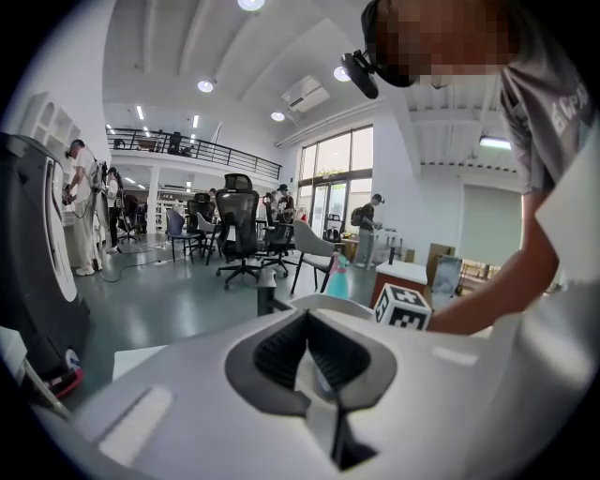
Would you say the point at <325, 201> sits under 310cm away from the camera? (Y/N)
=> N.
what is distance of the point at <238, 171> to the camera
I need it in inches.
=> 200.6
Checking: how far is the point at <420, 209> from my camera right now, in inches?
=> 115.4
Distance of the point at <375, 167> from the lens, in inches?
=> 143.4
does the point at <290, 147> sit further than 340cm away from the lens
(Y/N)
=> Y.
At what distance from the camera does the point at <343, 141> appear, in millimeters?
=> 4607
